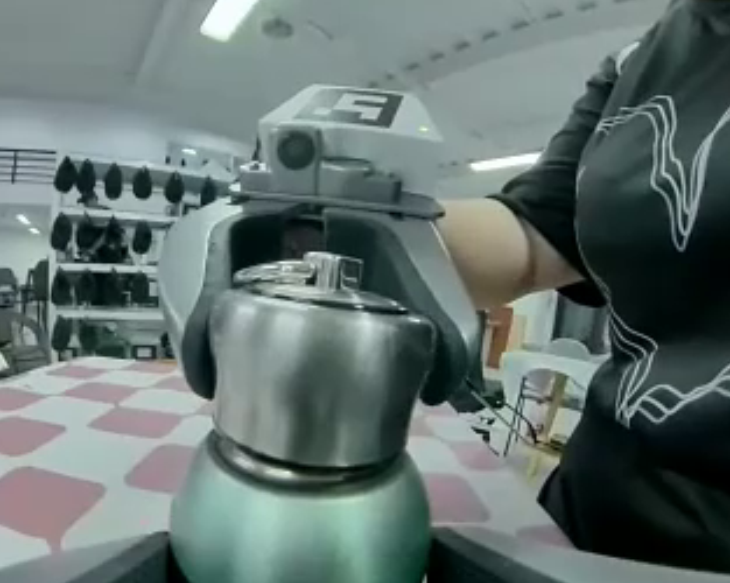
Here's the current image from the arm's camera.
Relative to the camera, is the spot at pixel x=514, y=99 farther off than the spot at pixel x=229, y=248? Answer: yes
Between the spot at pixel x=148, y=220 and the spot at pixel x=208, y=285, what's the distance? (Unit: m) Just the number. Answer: 2.94
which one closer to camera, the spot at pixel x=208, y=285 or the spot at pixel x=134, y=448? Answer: spot at pixel x=208, y=285
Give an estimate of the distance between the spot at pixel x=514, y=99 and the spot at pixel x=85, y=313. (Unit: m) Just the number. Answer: 4.06
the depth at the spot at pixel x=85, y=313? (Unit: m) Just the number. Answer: 2.09
